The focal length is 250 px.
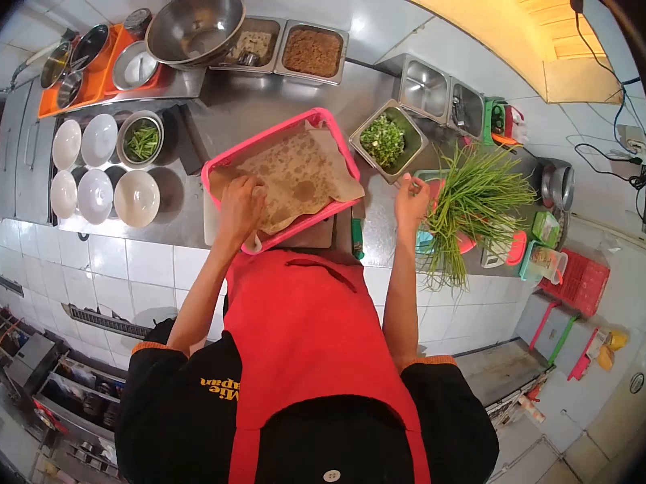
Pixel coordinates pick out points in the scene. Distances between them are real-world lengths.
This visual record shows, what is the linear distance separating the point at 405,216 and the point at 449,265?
250 mm

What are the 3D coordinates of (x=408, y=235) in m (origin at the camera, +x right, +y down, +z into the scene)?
(0.173, -0.013, 0.483)

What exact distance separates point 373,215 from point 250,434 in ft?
2.138

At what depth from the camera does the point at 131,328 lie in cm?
153.1

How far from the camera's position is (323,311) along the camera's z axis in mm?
363

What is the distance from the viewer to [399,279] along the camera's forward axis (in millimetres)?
484

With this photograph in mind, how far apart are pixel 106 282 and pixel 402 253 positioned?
2.099 metres

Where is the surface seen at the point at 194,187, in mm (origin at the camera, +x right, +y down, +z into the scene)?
(-340, -146, 587)

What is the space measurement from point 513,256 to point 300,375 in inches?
43.55

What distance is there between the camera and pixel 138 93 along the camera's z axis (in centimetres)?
38.4

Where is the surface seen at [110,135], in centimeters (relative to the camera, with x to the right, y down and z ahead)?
(-57.5, -29.6, 44.3)

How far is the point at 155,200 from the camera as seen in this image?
0.536m

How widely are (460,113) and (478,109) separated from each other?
0.153 meters

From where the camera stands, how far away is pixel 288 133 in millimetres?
580

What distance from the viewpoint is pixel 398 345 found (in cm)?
44.5

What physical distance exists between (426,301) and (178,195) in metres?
1.971

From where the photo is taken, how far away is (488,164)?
54.3 cm

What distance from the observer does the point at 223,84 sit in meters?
0.562
